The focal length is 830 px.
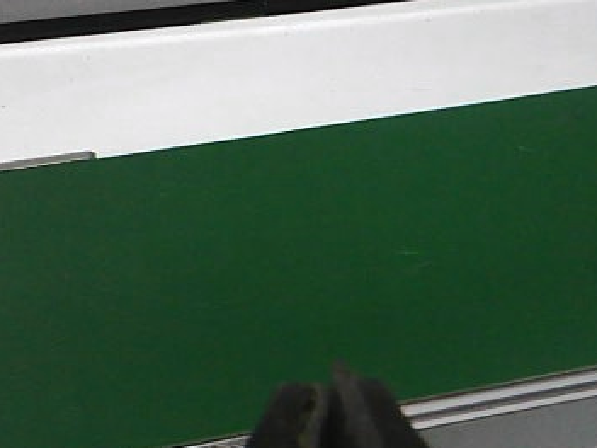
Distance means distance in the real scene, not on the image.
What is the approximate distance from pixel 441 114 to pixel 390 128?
26 mm

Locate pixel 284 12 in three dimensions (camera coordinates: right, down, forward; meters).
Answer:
(-0.009, -0.142, 0.568)

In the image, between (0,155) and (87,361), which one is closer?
(87,361)

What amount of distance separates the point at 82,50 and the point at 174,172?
20.2cm

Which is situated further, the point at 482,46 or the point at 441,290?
the point at 482,46

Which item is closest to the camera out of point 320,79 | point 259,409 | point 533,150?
point 259,409

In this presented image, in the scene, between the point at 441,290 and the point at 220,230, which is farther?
the point at 220,230

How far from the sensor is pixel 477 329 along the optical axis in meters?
0.321

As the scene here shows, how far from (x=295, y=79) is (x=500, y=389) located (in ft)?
0.898

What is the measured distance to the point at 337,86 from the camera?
517 mm

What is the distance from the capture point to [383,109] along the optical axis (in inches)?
19.77

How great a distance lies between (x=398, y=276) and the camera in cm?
33.8

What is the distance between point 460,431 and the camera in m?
0.325

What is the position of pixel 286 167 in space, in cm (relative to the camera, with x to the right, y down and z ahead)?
(-0.5, -2.5, 37.9)

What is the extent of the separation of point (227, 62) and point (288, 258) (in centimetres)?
22.3

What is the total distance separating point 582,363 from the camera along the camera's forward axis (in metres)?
0.310

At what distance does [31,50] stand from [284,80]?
0.539ft

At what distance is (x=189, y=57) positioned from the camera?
0.536m

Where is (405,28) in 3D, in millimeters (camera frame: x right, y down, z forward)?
(71, -129, 552)

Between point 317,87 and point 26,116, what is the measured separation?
174 mm

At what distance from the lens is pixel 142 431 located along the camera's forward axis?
0.973ft

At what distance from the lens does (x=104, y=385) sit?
0.309 m

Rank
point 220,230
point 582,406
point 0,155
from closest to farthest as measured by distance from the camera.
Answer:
point 582,406, point 220,230, point 0,155
